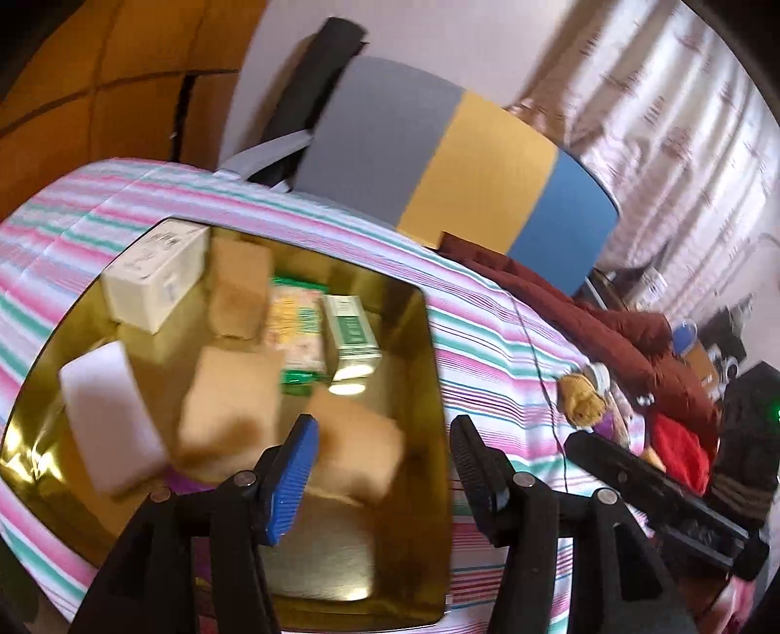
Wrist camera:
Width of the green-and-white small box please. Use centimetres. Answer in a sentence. The green-and-white small box is approximately 3.9 centimetres in width.
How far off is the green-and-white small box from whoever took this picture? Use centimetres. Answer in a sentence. From the lens, the green-and-white small box is about 22.5 centimetres away.
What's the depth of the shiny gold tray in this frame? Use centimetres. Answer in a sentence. Seen from the camera, the shiny gold tray lies at a depth of 14.9 centimetres.
